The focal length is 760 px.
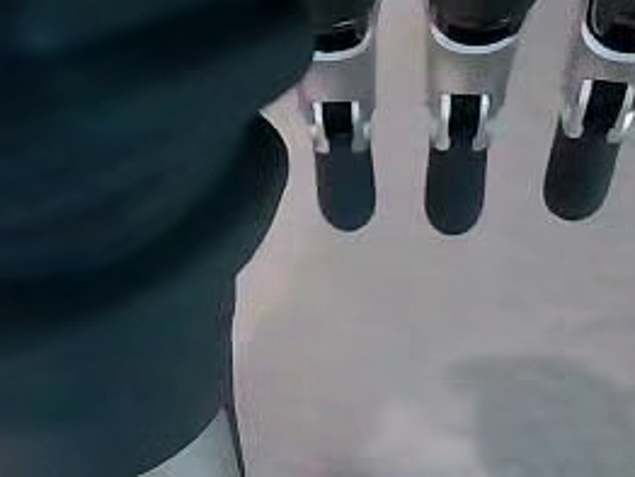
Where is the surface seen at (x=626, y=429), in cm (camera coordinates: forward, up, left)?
(50.5, -13.1, -21.5)

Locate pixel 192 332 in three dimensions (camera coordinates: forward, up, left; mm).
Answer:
(93, -11, 15)

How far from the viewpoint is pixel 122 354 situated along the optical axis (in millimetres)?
88

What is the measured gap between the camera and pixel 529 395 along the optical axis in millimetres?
534

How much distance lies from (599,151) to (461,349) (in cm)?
40.4

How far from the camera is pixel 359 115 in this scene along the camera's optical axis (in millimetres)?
175

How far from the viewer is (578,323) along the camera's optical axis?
54.1 centimetres

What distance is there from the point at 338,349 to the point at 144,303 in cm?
51.4

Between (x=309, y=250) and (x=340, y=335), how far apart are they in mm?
74

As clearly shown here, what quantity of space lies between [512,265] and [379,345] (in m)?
0.117

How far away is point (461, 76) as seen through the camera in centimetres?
17.1

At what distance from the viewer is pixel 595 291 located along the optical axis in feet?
1.785

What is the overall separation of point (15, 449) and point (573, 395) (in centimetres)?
48.8

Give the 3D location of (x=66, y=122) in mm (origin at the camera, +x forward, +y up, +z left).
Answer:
(66, 9, 20)

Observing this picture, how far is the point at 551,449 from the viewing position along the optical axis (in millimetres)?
516

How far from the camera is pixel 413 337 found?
57.5cm

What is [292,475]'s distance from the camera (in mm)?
575

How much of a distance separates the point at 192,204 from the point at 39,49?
0.024 meters
